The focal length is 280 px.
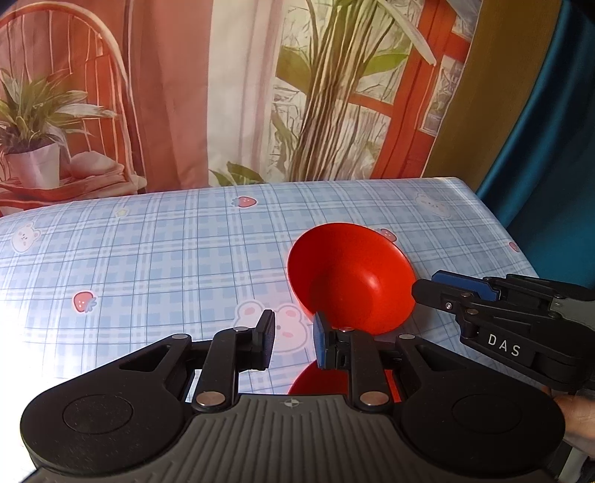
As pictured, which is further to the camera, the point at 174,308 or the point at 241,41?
the point at 241,41

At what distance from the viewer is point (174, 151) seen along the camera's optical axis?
399 millimetres

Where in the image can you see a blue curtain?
(550,149)

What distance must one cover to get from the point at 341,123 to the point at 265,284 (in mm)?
290

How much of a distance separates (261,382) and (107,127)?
40.8 centimetres

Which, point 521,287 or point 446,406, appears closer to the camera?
point 446,406

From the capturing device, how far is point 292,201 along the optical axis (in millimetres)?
361

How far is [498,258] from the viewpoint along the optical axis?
349 mm

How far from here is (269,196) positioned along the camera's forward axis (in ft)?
1.20

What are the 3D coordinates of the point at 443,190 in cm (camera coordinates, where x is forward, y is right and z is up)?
(44.9, 28.1, 10.9)

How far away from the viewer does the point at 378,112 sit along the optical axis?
1.273 feet

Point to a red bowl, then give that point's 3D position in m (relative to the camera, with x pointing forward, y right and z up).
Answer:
[353,277], at (0.286, 0.065, -0.029)

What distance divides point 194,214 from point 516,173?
26.87 inches

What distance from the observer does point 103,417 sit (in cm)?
4.3

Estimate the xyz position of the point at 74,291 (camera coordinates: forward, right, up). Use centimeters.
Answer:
(22.2, -22.8, -4.5)

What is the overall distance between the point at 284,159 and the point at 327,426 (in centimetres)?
44.4

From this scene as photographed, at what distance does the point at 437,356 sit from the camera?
3.08 inches

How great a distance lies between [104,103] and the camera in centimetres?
29.2

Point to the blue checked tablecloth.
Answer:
(149,260)
